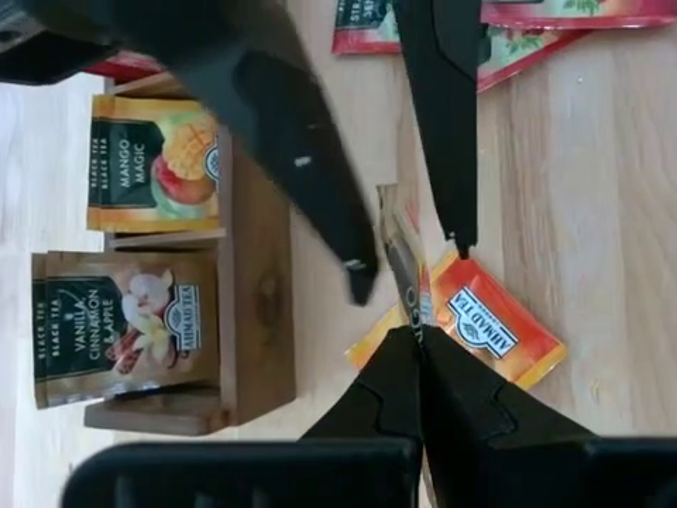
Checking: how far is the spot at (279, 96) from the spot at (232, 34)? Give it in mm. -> ~12 mm
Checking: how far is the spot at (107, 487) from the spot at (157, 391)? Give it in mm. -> ~199 mm
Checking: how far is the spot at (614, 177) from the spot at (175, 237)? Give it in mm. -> ~188 mm
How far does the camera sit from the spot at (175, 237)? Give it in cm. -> 21.0 cm.
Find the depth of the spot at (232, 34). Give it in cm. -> About 7.7 cm from the camera.
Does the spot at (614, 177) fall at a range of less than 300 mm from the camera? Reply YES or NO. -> YES
